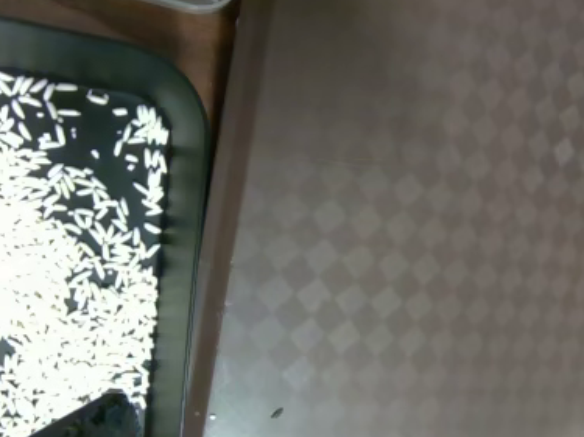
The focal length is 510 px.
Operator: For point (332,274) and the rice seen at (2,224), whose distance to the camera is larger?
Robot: Point (332,274)
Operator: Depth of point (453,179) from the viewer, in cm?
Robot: 23.5 cm
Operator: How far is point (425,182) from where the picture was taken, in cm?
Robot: 23.1 cm
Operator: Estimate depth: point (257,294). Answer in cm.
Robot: 21.4 cm
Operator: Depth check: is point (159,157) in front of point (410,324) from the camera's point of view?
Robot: Yes
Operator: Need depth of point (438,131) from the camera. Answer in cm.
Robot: 23.0 cm
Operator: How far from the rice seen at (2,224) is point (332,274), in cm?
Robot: 12.3 cm
